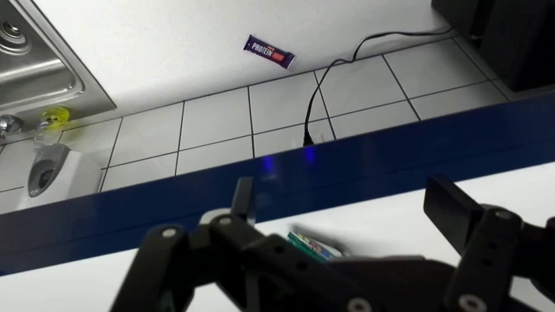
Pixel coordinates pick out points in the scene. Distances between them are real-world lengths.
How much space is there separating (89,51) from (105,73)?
0.225 ft

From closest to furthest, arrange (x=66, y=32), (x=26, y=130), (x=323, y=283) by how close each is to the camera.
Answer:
(x=323, y=283), (x=66, y=32), (x=26, y=130)

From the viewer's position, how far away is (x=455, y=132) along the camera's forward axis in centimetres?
29.2

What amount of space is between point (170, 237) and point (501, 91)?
0.88 metres

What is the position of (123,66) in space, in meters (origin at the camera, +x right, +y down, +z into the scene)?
(-0.425, -0.234, 0.860)

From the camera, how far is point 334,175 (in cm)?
28.8

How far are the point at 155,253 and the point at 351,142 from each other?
0.24 meters

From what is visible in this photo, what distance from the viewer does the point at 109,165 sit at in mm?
859

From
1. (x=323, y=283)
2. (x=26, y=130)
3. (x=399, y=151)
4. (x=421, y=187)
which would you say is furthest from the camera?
(x=26, y=130)

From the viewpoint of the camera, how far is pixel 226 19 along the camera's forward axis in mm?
794

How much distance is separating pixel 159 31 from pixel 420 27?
0.70m

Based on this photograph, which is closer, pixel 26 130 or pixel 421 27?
pixel 421 27

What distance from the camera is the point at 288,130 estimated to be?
2.665 feet

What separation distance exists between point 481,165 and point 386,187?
82 millimetres

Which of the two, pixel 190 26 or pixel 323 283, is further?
pixel 190 26

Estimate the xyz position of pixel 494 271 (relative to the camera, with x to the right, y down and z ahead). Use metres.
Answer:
(0.054, 0.030, 0.079)

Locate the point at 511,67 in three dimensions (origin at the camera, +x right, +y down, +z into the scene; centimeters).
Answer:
(42.7, -15.7, 58.5)

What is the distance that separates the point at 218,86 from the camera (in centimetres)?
94.4

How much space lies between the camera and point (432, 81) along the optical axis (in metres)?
0.82

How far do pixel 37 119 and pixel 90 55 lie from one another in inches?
12.38

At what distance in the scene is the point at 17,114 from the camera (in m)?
0.93

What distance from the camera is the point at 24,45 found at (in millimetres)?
922

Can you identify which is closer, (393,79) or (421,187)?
(421,187)
